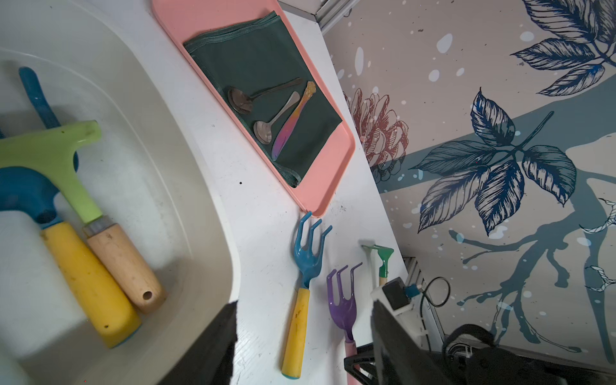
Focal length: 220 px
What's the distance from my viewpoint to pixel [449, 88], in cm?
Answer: roughly 50.8 cm
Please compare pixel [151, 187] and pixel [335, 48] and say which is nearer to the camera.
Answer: pixel [151, 187]
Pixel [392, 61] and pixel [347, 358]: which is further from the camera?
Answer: pixel [392, 61]
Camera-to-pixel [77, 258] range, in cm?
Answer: roughly 16.6 cm
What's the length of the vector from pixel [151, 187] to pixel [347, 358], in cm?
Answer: roughly 35.0 cm
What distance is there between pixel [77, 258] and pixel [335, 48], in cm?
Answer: roughly 69.7 cm
